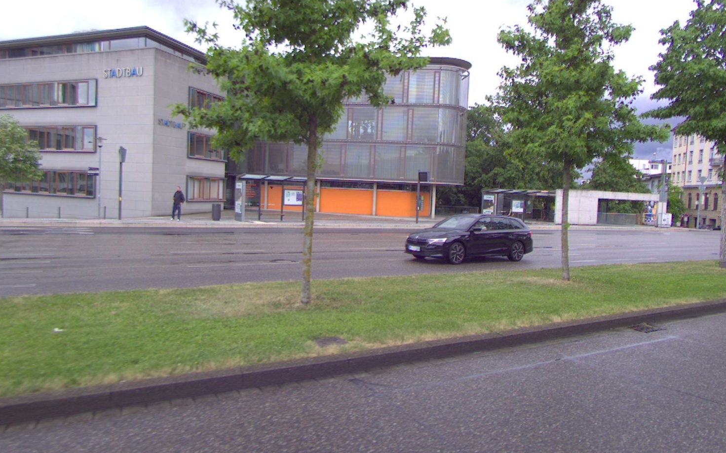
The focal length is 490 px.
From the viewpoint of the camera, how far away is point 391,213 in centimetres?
4407

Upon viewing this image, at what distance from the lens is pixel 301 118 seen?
670 centimetres

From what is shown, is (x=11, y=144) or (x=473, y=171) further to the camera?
(x=473, y=171)

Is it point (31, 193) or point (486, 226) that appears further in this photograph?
point (31, 193)

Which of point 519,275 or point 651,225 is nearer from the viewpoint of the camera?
point 519,275

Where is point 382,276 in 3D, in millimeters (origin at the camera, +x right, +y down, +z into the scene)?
(385, 968, 9861)

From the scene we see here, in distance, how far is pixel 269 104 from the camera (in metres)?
6.53

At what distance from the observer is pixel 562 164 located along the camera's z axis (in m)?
9.96

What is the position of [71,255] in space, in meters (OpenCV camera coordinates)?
(-7.70, 0.72, 12.60)

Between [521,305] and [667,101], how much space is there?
10.8 m

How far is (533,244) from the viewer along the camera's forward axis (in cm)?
1634

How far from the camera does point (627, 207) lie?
60448 millimetres

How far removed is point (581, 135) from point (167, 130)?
3104cm

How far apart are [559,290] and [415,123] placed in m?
35.7

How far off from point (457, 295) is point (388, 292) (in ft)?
3.55

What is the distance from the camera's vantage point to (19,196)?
37585mm

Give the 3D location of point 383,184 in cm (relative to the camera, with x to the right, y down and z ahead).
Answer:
(214, -432, 5160)

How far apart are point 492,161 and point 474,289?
5168 centimetres

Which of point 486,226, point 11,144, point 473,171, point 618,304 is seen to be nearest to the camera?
point 618,304

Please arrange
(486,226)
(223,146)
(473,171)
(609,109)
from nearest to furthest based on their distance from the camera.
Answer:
(223,146)
(609,109)
(486,226)
(473,171)

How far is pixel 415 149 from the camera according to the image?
43052 mm

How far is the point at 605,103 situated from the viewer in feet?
31.6

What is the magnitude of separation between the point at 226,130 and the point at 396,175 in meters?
37.0
